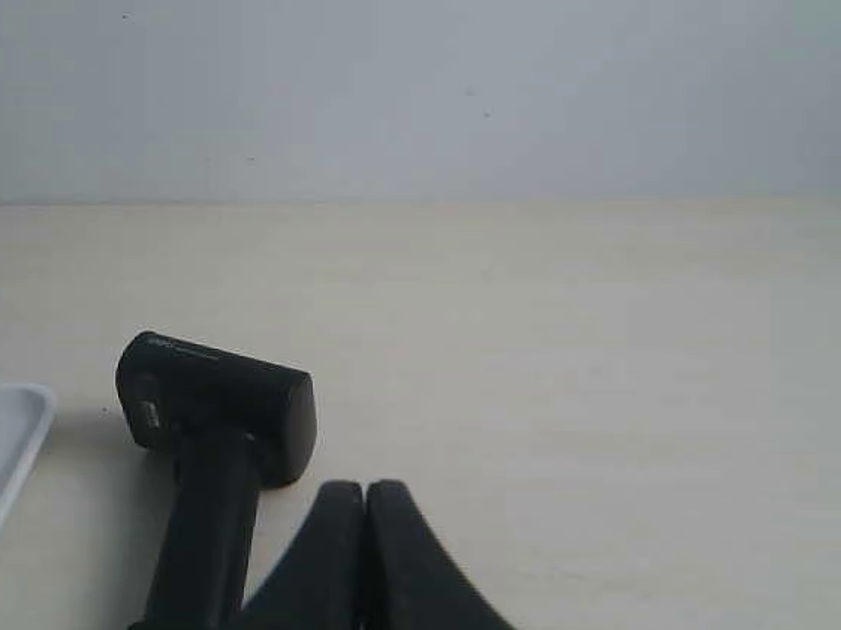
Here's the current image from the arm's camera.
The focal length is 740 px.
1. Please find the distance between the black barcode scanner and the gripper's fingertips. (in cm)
24.2 cm.
